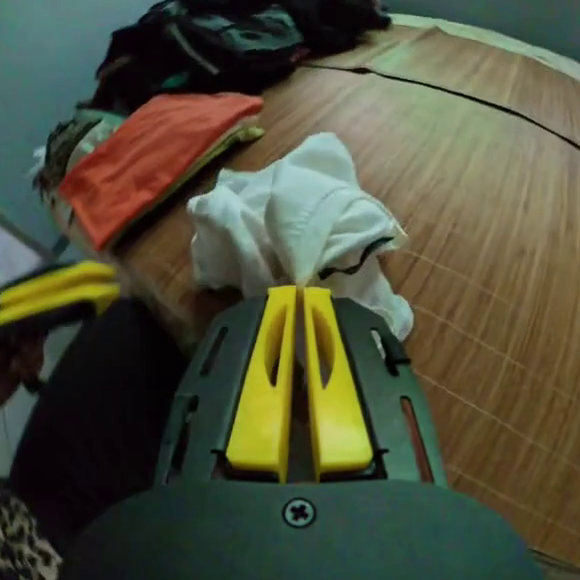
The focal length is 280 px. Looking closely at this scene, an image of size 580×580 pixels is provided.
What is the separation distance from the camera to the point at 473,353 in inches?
12.75

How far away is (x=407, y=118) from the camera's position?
0.580 meters

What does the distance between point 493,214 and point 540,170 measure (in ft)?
0.764

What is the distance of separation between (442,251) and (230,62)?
0.876 meters

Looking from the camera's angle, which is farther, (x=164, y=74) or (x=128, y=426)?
(x=164, y=74)

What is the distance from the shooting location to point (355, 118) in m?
0.617

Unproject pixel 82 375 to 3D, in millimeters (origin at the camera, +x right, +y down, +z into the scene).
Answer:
(-370, 145, 400)

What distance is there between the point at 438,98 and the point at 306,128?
393 millimetres

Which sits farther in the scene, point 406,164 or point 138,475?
point 406,164

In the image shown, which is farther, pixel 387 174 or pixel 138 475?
pixel 387 174

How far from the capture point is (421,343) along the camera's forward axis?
0.348m

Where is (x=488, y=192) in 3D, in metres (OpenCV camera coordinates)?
(0.382, -0.194, 0.438)

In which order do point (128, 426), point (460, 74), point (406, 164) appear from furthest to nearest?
point (460, 74), point (406, 164), point (128, 426)

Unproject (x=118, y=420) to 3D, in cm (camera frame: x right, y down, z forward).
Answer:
(-30.1, 21.9, 39.7)

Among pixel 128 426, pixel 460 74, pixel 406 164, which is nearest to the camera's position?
pixel 128 426

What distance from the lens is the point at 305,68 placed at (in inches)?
32.52

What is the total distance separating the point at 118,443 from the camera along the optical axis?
0.379 metres

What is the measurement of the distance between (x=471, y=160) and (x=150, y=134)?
0.767m

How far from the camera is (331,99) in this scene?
2.236 ft

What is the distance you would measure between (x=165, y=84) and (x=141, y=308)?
32.07 inches

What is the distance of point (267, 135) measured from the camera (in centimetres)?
65.5

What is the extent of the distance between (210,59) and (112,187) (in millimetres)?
574

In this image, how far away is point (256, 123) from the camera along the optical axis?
64.4cm
